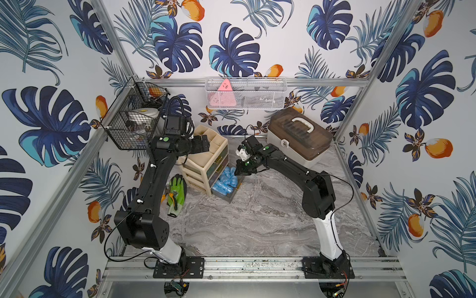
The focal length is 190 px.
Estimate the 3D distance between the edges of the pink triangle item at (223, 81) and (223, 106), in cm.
11.9
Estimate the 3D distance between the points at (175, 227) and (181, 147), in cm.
47.4
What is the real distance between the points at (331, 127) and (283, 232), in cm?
78.5
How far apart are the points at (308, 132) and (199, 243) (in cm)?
75.8
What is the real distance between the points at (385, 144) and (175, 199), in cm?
104.0
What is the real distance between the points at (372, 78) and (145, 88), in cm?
115.0
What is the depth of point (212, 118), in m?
1.189
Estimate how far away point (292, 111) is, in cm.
110.3
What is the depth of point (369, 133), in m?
0.963
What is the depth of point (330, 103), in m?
1.088
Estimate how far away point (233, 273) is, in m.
0.752
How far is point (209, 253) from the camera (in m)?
0.802
